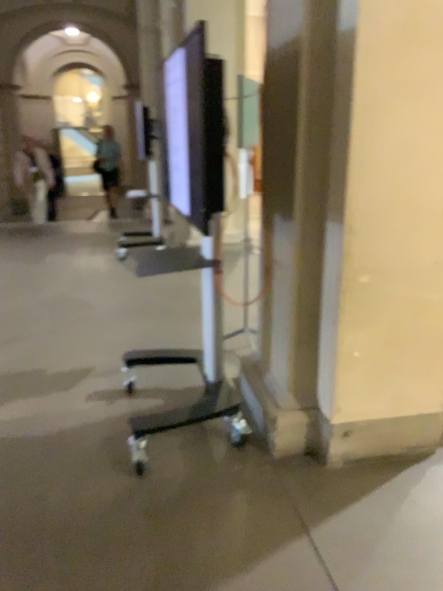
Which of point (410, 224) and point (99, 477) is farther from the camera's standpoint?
point (99, 477)

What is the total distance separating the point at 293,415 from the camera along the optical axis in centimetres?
240

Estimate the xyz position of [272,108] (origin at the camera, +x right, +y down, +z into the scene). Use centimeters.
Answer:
(23, -80, 223)

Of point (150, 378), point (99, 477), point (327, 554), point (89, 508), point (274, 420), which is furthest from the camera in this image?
point (150, 378)

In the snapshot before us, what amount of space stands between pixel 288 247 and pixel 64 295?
3.11m

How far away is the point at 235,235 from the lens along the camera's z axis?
3.16 m

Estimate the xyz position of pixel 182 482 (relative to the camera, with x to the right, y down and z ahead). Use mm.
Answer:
(-170, 857, 2211)

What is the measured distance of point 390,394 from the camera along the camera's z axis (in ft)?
7.62

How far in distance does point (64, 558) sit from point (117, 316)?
2576mm

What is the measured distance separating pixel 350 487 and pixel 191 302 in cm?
260

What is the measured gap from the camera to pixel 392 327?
221 cm

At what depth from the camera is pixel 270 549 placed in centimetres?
186

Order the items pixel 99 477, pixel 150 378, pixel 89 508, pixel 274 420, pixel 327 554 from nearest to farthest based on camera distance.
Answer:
pixel 327 554 < pixel 89 508 < pixel 99 477 < pixel 274 420 < pixel 150 378

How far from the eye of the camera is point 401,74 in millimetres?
1894

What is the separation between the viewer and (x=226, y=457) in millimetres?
2391

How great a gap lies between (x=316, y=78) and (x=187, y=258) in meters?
1.15

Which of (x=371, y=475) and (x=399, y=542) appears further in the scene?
(x=371, y=475)

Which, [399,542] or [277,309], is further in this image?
[277,309]

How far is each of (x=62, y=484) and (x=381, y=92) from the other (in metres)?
2.10

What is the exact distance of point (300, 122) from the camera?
2074 millimetres

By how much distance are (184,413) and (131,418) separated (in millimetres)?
330

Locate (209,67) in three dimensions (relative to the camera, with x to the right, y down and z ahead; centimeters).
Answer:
(-4, -78, 176)

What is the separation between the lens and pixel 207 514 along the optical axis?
6.64 feet
